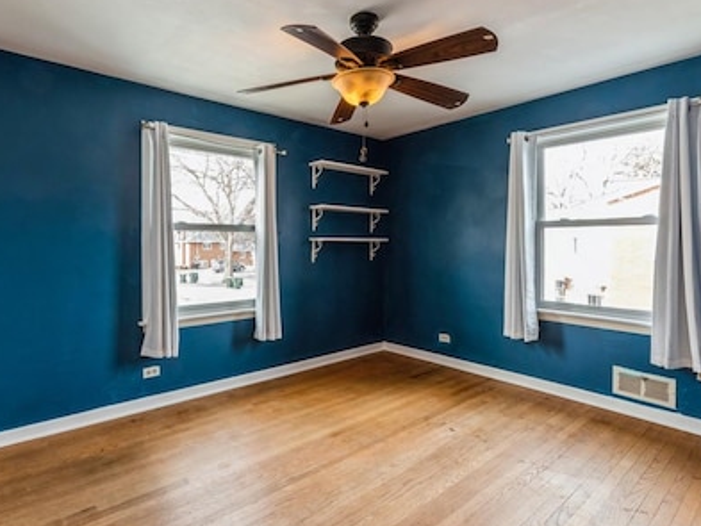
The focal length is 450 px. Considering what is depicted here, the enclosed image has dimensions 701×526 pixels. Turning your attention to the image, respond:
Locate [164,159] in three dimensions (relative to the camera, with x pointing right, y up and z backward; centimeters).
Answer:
(-139, 77, -321)

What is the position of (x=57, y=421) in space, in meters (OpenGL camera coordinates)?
(-1.97, -1.06, -2.92)

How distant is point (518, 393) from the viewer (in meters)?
3.91

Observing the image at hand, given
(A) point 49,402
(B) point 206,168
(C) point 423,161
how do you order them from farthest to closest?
1. (C) point 423,161
2. (B) point 206,168
3. (A) point 49,402

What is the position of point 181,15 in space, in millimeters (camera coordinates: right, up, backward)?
(-915, 1332, -2284)

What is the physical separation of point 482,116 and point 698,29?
1749 mm

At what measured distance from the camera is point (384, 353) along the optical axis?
16.8 ft

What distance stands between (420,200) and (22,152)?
3.54 meters

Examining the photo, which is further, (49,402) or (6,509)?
(49,402)

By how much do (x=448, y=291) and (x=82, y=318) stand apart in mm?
3262

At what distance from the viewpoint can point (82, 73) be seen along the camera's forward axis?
294 cm

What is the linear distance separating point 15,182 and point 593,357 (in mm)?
4304

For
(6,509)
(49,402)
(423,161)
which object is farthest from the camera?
(423,161)

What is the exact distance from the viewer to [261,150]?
152 inches

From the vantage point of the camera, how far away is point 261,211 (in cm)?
387

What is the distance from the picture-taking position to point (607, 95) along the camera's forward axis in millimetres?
3479

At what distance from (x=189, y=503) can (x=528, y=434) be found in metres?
2.16

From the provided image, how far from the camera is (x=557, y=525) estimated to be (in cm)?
218

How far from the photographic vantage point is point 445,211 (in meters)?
4.61

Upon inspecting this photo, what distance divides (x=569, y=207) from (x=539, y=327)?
1027mm

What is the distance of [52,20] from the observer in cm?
228

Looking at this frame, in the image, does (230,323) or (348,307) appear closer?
(230,323)

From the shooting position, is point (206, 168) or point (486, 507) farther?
point (206, 168)
